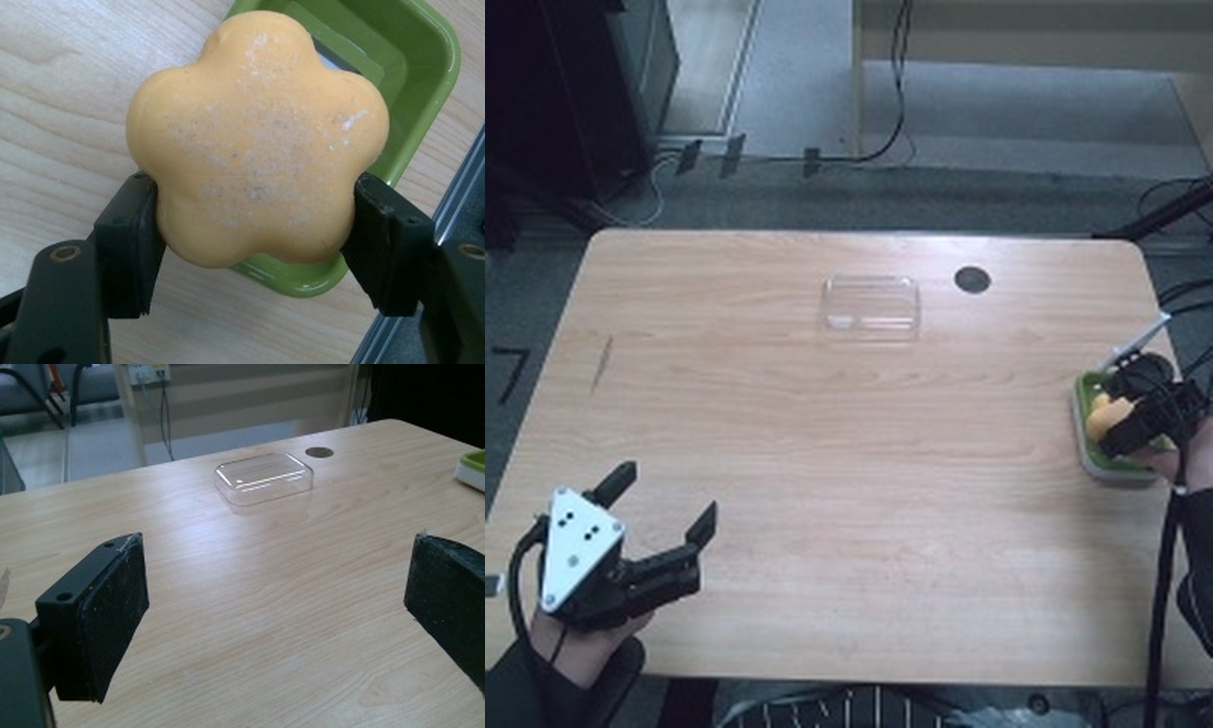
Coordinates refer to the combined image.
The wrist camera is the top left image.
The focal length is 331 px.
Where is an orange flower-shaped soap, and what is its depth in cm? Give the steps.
Position in the image: (255, 143)
Endpoints: (157, 72), (349, 231)
Size in pixels = sqrt((349 - 157)**2 + (231 - 72)**2) = 249 px
True size ~ 5.8 cm
Distance = focal length * true size / size in pixels = 331 * 5.8 / 249 = 7.7 cm
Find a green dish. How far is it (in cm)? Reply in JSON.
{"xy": [396, 69], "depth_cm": 15.9}
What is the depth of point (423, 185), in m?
0.18
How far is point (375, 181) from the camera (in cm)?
8.9
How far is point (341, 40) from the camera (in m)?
0.16
